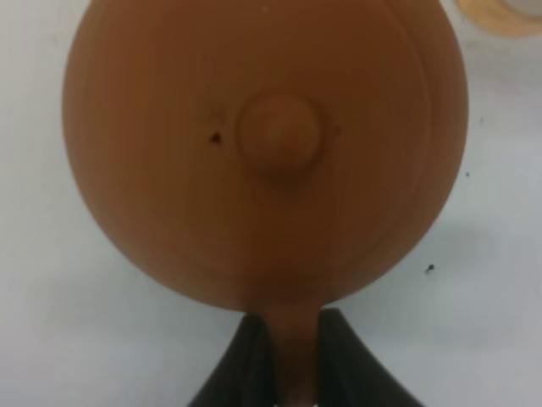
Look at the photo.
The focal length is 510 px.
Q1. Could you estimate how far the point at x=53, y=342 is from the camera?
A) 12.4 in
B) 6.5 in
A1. B

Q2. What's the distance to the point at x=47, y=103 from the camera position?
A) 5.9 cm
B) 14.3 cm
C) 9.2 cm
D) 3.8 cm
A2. B

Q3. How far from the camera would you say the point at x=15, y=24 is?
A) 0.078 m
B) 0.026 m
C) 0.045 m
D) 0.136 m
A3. D

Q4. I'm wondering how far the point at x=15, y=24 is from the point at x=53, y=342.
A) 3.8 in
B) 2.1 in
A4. A

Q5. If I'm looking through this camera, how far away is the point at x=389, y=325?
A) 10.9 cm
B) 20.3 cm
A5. B

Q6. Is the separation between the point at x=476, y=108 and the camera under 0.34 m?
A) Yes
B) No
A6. A

